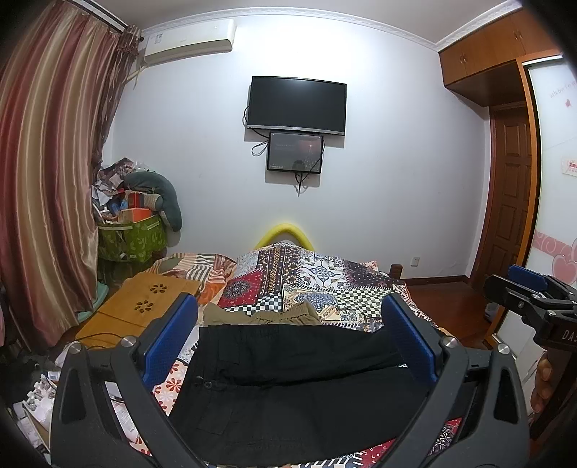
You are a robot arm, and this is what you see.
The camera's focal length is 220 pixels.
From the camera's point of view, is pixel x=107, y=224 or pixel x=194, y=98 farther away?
pixel x=194, y=98
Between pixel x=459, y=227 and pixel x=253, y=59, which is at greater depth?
pixel x=459, y=227
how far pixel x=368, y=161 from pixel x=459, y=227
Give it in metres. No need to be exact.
1.2
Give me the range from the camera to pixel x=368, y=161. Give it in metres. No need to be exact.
1.6
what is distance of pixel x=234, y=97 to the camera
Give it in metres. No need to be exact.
1.4
